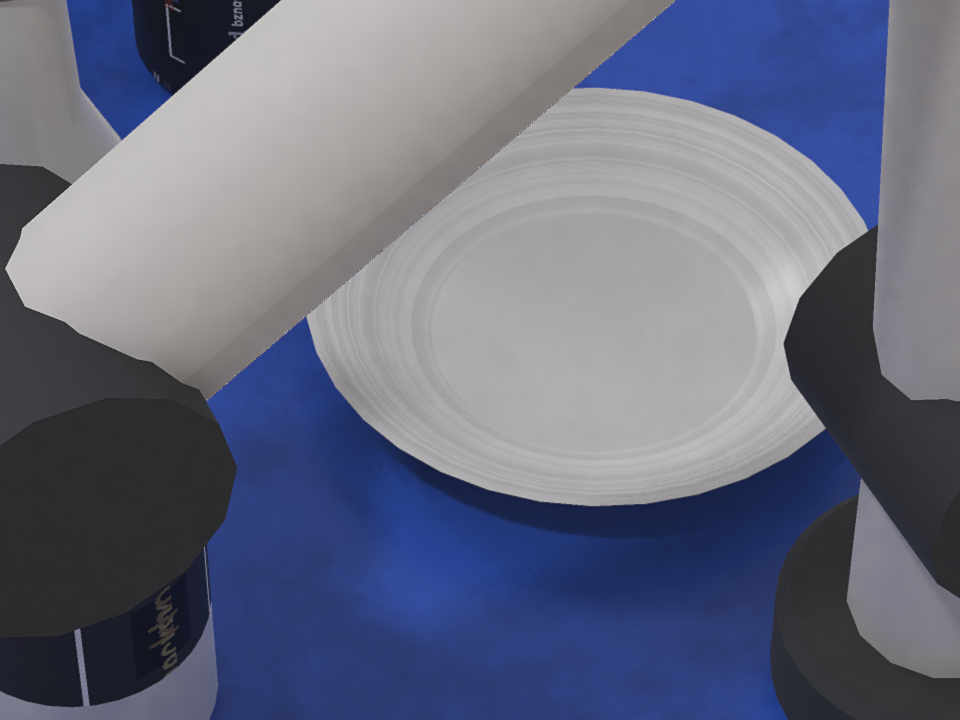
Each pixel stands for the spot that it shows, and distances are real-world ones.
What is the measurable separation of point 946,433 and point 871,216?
0.272 meters

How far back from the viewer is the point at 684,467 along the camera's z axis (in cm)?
114.1

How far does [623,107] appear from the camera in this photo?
1.240 meters

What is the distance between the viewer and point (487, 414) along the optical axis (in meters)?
1.170

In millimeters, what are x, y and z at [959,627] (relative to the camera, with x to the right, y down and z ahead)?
(135, 75, 1042)

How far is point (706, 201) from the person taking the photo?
122.7 cm

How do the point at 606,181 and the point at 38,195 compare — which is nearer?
the point at 38,195

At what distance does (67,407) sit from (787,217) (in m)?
0.449

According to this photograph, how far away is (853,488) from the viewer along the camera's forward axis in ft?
3.787

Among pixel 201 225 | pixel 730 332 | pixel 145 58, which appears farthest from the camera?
pixel 145 58

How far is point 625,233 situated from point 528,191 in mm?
36

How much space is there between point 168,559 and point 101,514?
2.8cm

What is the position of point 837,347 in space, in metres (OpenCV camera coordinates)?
(0.097, -0.003, 1.005)

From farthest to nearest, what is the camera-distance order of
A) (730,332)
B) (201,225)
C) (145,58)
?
(145,58), (730,332), (201,225)

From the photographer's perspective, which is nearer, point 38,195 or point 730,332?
point 38,195

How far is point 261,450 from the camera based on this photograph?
3.821 ft

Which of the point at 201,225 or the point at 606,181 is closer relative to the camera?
the point at 201,225

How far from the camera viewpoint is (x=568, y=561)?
1.134 metres

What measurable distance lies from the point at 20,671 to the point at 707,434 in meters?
0.244

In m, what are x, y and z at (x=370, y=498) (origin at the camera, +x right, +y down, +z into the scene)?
(-0.034, 0.043, 1.151)

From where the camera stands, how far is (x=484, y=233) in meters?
1.223

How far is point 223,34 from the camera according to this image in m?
1.237

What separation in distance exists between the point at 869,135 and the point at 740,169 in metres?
0.061
